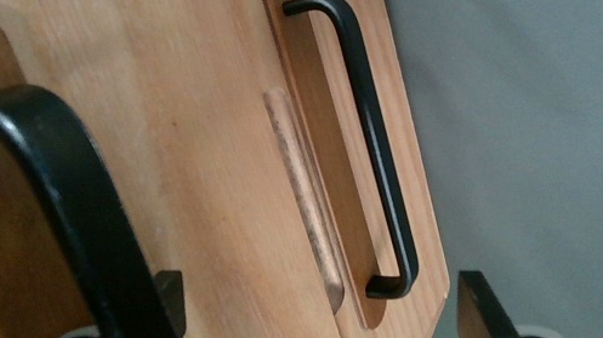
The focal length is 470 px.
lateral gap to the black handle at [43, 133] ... left 4.5 centimetres
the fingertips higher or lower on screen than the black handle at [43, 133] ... lower
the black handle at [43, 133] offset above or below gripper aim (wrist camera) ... up 5.9 centimetres
